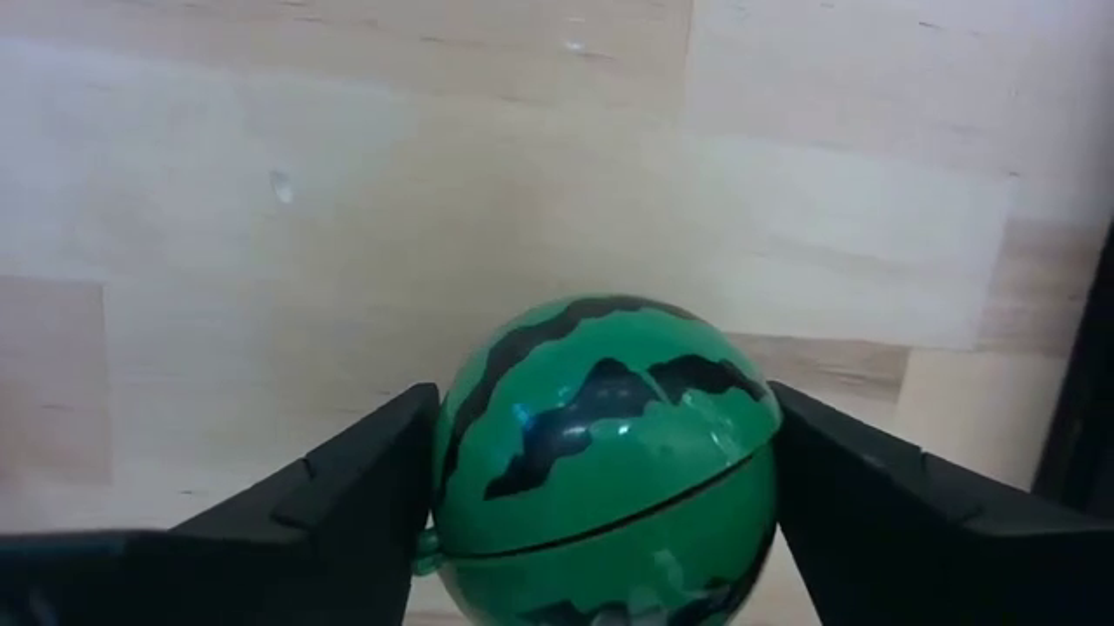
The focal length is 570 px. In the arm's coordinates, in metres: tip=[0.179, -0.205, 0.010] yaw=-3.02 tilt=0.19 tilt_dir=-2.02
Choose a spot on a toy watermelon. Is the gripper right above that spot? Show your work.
Toy watermelon: pixel (608, 456)
Where the gripper would land: (610, 406)
Offset right in the picture ≈ -0.007 m
Offset up in the picture ≈ 0.005 m, ignoring height (the point only appears below the landing spot because of the viewpoint)
Picture right, in the arm's axes = (cos(yaw), sin(yaw)) = (cos(-3.02), sin(-3.02)) = (-0.993, -0.121)
Picture up, in the arm's axes = (-sin(yaw), cos(yaw)) = (0.121, -0.993)
Move = offset right · picture right + offset up · picture up = -0.007 · (-0.993, -0.121) + 0.005 · (0.121, -0.993) = (0.008, -0.004) m
Goal = tip + move = (0.179, -0.205) + (0.008, -0.004) = (0.187, -0.209) m
Distance to move = √(0.008² + (-0.004)²) = 0.009 m
Lined up (within 0.02 m)? 0.009 < 0.02, so yes
